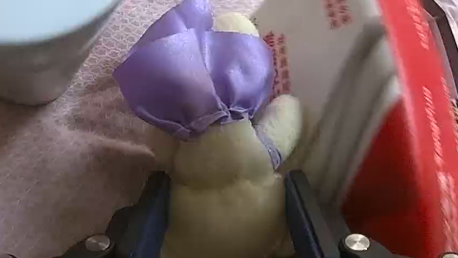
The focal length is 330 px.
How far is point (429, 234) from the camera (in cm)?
7.1
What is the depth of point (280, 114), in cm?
10.7
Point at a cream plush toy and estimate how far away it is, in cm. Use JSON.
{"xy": [198, 75], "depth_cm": 9.6}
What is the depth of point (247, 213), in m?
0.099
